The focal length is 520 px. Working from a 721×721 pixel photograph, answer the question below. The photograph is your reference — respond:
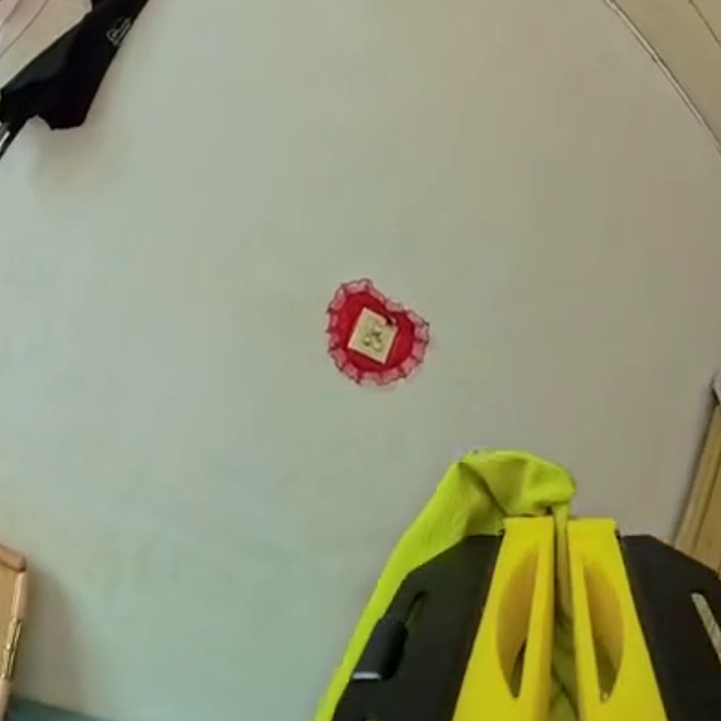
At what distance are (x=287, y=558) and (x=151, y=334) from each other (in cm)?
68.1

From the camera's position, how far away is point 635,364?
195.3 cm

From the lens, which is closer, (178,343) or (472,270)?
(178,343)

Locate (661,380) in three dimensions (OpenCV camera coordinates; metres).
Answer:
(1.282, 0.030, 2.013)

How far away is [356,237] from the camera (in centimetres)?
154.9

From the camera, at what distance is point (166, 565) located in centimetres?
127.1

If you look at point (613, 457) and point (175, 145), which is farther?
point (613, 457)

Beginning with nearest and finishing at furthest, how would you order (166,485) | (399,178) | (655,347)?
(166,485) → (399,178) → (655,347)

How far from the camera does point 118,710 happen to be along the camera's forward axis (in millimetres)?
1153

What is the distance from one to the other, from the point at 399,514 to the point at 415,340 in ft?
1.705

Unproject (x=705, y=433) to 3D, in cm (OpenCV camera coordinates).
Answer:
(168.2, 28.3, 216.5)

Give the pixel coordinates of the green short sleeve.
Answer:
[509, 488]

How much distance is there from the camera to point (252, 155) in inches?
57.50

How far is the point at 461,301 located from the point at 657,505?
131.0cm

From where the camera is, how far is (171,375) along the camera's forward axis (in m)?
1.338

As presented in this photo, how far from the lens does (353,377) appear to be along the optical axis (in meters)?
1.509

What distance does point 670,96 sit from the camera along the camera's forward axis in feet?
7.045

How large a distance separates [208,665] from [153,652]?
6.15 inches
